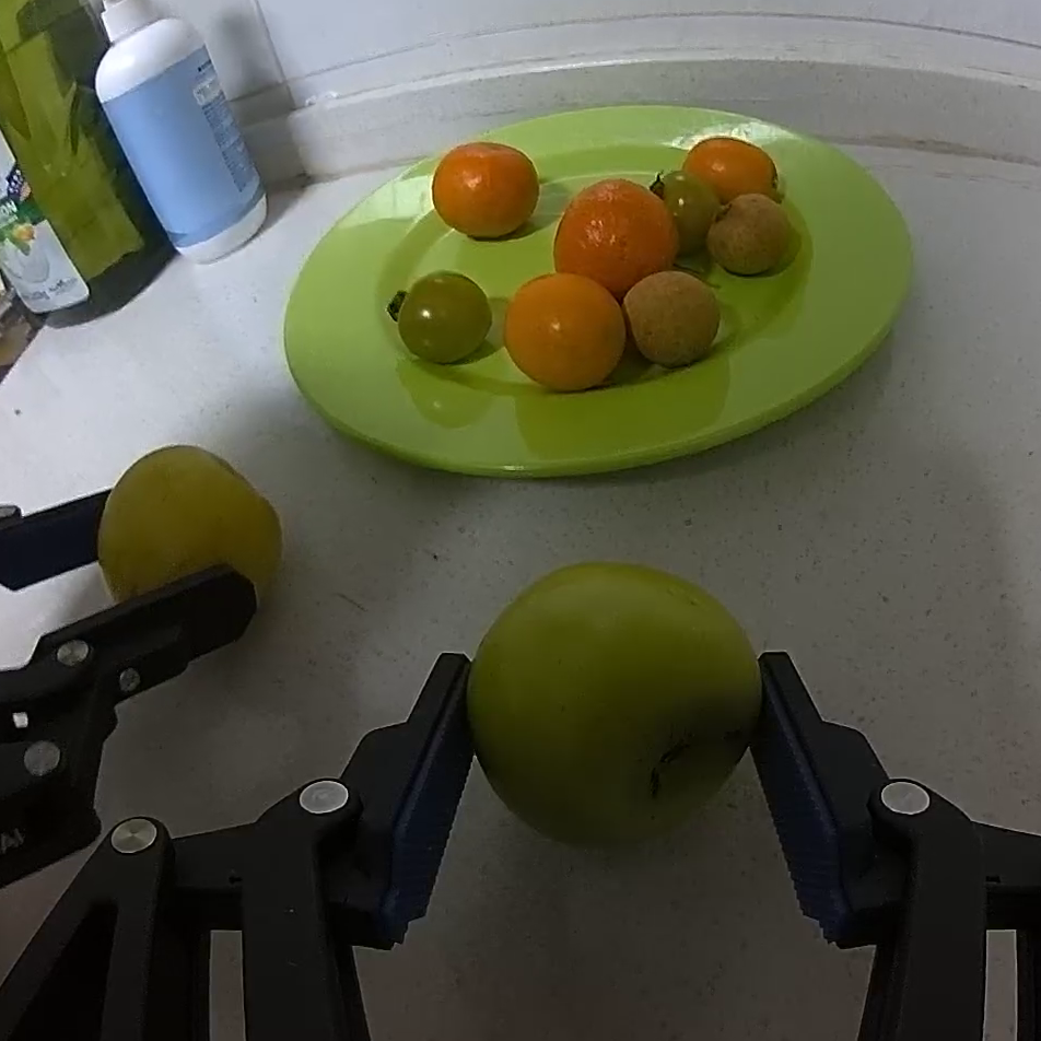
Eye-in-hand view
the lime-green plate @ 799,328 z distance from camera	18.4 cm
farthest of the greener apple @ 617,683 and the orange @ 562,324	The orange
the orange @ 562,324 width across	3.3 cm
